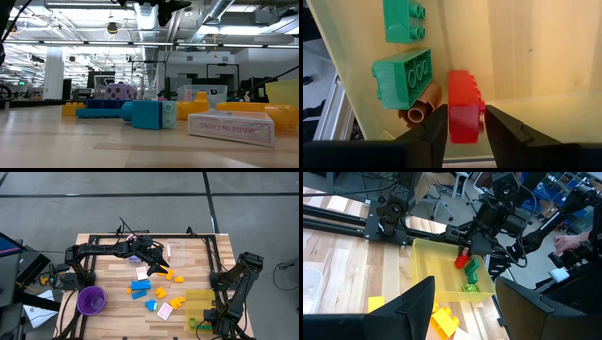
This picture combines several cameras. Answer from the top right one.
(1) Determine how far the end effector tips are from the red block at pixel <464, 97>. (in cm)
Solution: Looks like 1.7 centimetres.
